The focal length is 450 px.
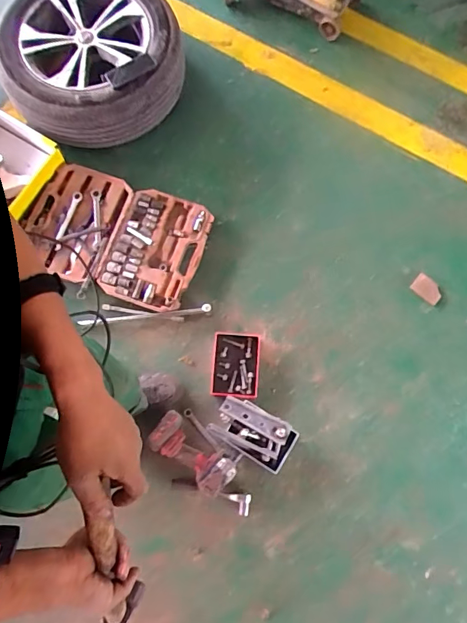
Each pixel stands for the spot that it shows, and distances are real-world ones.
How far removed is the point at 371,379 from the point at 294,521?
0.484 m

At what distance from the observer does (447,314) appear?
4.736ft

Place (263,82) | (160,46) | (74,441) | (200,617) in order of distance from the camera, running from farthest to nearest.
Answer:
(263,82)
(160,46)
(200,617)
(74,441)

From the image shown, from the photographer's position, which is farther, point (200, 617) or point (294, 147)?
point (294, 147)

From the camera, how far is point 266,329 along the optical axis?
4.655 feet

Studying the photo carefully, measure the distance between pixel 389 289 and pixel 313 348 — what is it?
1.077 ft

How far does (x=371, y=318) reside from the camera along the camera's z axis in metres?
1.462

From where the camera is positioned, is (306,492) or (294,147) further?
(294,147)

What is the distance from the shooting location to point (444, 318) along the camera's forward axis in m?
1.443

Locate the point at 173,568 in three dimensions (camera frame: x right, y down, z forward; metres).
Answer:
(-0.169, 0.727, 1.280)

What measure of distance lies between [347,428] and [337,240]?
609 mm

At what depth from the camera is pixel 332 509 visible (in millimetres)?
1325

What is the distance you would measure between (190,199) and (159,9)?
0.586 m

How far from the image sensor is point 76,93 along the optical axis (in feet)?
4.519

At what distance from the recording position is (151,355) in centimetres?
142.7

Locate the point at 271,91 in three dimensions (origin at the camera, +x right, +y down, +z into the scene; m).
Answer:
(0.134, -0.774, 1.592)

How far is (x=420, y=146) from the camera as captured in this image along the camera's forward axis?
1567 millimetres

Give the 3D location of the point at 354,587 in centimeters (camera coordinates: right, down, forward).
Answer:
(33.6, 76.7, 125.7)

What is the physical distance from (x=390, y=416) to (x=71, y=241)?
3.750 feet

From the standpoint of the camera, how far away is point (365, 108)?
1.609m

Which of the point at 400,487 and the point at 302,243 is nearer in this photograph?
the point at 400,487

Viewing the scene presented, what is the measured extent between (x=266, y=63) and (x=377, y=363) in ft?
3.757

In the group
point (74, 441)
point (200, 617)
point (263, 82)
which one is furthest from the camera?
point (263, 82)
